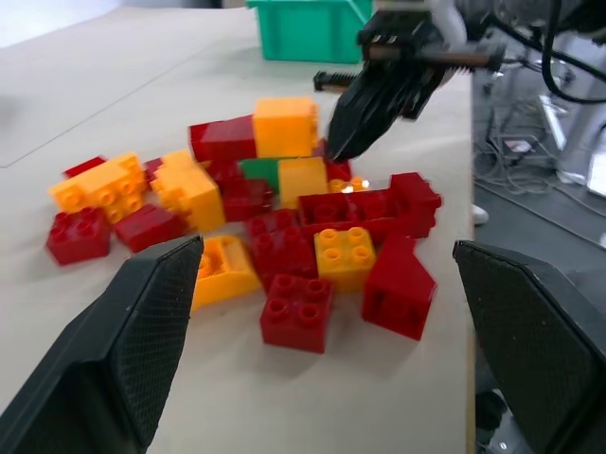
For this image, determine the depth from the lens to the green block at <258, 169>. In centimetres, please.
The depth is 26.3 cm.

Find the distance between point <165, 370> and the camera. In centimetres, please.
Roughly 7.5 cm from the viewpoint.

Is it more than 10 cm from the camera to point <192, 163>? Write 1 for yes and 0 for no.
1

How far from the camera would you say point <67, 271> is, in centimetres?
It's 22.9 cm away.

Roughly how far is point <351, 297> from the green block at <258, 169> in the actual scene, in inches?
Close to 4.5 in.

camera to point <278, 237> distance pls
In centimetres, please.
Approximately 21.7 cm.

